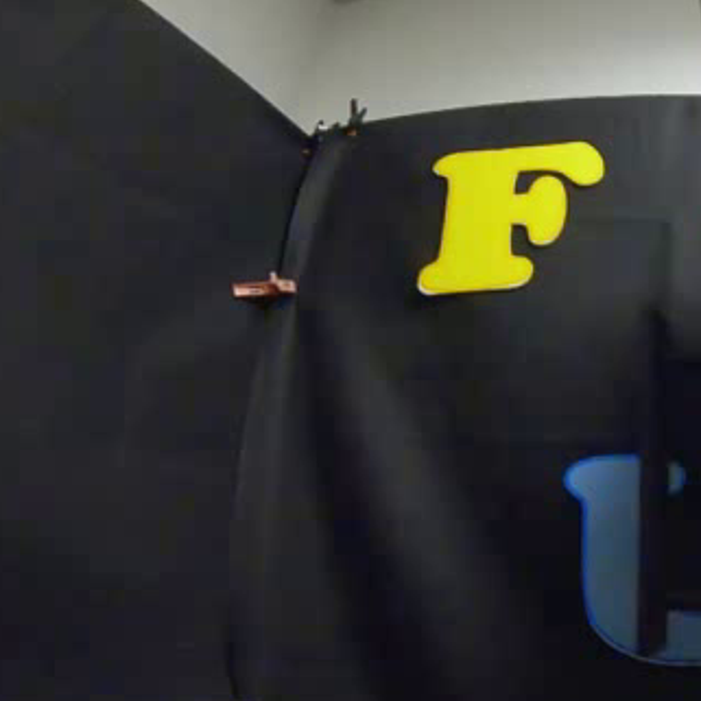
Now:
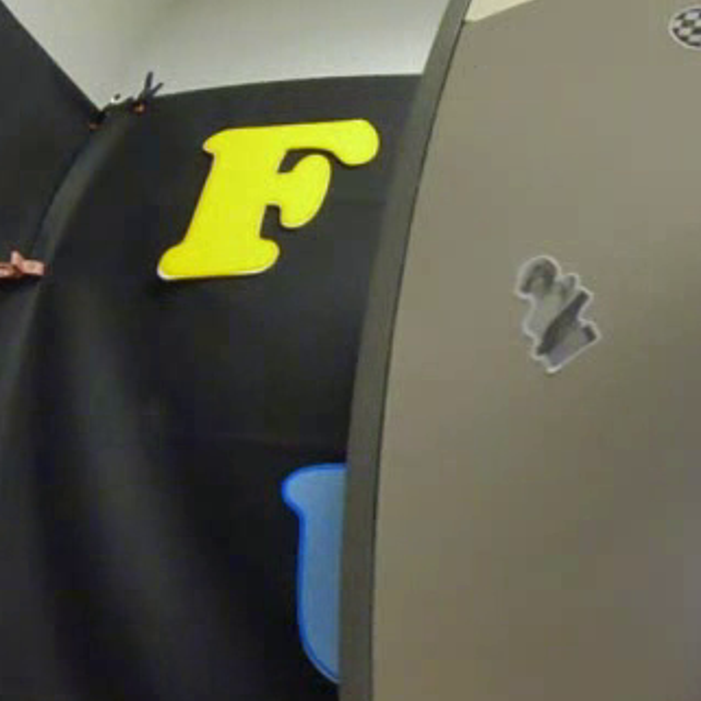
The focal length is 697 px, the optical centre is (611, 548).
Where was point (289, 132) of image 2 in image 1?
[515, 155]
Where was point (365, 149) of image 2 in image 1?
[594, 170]
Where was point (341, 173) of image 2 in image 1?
[576, 193]
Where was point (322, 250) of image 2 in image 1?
[574, 264]
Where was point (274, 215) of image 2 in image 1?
[521, 233]
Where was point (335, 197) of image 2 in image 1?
[576, 215]
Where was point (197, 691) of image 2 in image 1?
[485, 664]
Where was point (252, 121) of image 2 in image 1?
[474, 145]
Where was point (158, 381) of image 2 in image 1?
[432, 387]
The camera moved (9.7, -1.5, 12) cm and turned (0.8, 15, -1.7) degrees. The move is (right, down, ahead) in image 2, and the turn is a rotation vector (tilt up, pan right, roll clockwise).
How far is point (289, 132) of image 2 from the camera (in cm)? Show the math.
Same point in image 1: (515, 155)
Lens distortion: too large to triangulate
Depth by eye: about 77.2 cm
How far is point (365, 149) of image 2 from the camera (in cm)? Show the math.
Same point in image 1: (594, 170)
Lens distortion: too large to triangulate
Depth by eye: about 80.0 cm
